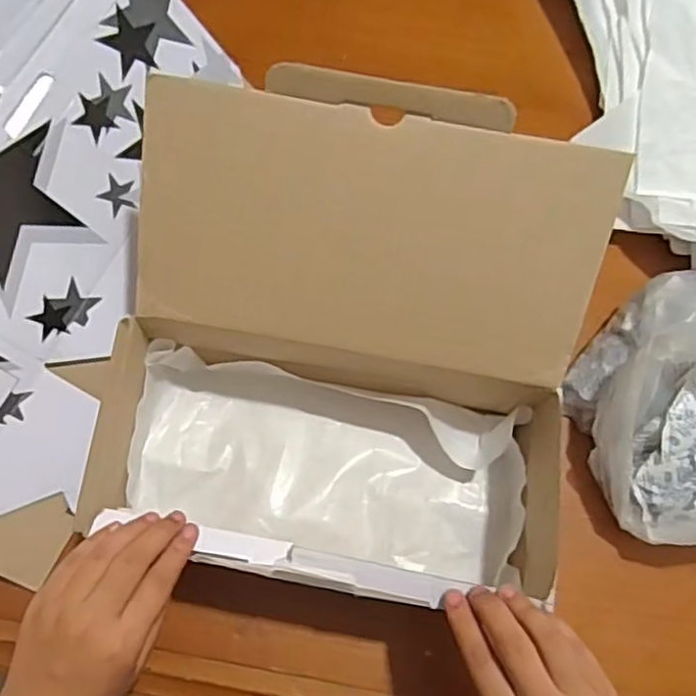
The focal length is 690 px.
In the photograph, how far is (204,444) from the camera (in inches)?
20.42

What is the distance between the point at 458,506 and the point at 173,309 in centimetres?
25.2

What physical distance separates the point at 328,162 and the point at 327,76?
4.6 cm

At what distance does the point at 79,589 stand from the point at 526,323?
1.006ft

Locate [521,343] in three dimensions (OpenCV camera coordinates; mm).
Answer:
(108, -2, 446)

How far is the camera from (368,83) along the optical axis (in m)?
0.400

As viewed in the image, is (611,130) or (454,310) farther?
(611,130)

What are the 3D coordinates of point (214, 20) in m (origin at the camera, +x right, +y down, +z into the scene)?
(-0.123, -0.295, 0.641)

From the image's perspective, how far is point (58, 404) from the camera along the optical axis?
0.489 meters

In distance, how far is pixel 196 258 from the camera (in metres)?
0.438

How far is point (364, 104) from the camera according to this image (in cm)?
40.4

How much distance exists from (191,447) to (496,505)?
232 millimetres

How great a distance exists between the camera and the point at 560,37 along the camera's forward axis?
649 mm

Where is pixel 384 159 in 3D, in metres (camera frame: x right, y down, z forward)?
(0.020, -0.110, 0.417)

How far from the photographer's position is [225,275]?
1.468 feet

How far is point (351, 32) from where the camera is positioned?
660 millimetres

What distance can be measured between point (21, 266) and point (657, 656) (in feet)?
1.731

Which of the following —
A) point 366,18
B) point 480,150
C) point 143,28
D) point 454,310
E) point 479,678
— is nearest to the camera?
point 479,678

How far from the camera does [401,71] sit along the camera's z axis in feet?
2.134

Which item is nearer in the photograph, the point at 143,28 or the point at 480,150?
the point at 480,150

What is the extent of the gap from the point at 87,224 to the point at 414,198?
0.236 meters

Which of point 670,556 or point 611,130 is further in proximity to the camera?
point 611,130

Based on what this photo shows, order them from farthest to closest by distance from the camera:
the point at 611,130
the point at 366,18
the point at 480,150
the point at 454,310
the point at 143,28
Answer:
the point at 366,18 → the point at 611,130 → the point at 143,28 → the point at 454,310 → the point at 480,150
